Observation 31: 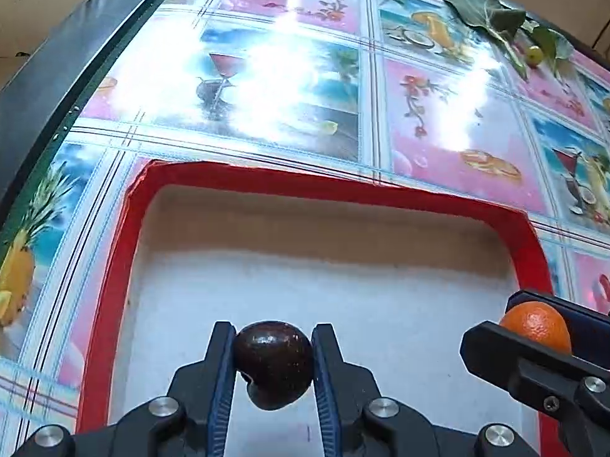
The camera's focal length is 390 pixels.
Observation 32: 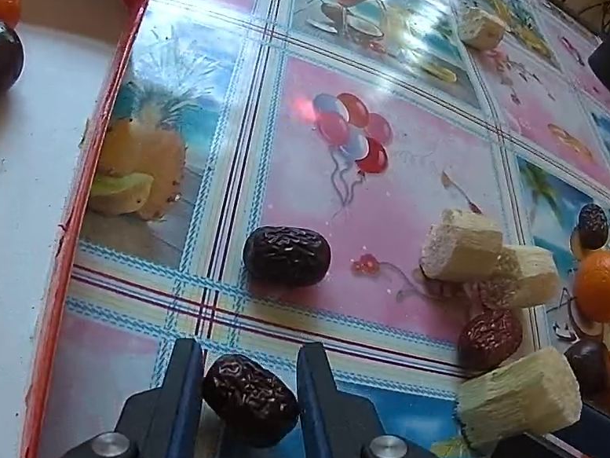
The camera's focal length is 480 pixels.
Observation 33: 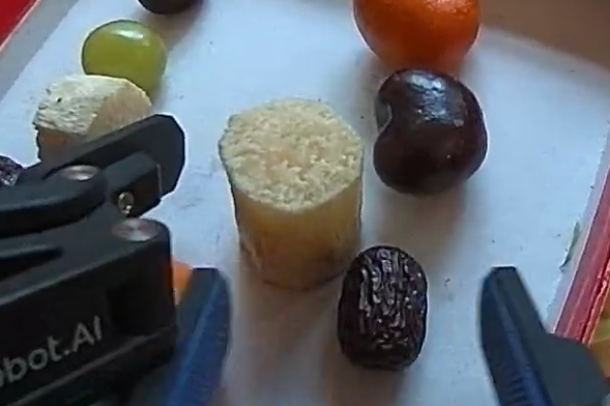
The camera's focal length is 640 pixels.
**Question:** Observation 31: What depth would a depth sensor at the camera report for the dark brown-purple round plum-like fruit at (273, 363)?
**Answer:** 10.6cm

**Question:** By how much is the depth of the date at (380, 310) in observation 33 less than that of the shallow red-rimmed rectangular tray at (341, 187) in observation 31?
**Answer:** 4.5cm

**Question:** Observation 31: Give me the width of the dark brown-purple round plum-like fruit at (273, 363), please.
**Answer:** 2.2cm

